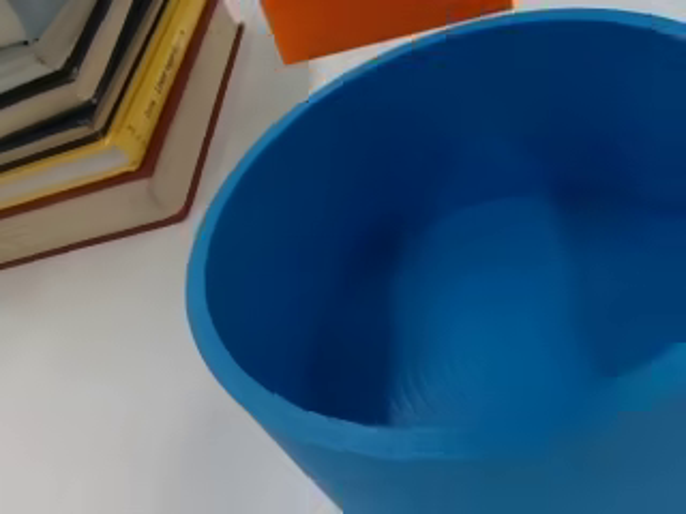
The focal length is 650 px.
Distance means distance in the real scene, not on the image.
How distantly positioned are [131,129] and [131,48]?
0.065 meters

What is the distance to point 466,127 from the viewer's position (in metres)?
0.258

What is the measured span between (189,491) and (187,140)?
238mm

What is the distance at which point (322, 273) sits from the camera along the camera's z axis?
263 millimetres

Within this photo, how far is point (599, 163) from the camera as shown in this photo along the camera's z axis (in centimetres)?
24.5

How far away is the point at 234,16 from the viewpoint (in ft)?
1.926

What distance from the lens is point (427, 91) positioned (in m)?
0.246

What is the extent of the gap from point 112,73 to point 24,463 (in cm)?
22.2

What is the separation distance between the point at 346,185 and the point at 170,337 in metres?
0.140

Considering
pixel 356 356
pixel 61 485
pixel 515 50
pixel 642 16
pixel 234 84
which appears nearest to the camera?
pixel 642 16

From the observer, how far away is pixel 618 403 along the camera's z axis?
0.120 meters

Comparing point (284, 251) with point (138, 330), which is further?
point (138, 330)

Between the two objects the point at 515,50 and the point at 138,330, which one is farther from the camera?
the point at 138,330

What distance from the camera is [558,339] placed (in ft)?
0.789

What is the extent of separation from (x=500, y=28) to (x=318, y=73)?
0.864 feet

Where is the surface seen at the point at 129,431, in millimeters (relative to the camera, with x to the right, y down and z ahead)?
(-100, 81, 304)

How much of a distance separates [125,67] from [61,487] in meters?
0.244

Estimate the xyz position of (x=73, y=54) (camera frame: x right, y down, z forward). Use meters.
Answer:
(-0.149, -0.111, 0.359)

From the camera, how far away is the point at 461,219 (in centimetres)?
28.4

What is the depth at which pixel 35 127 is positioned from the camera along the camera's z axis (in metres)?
0.371

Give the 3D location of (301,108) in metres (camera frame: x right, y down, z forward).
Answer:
(-0.016, -0.054, 0.234)

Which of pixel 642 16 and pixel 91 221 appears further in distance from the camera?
pixel 91 221

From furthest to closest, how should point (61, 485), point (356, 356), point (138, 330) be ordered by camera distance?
point (138, 330), point (61, 485), point (356, 356)
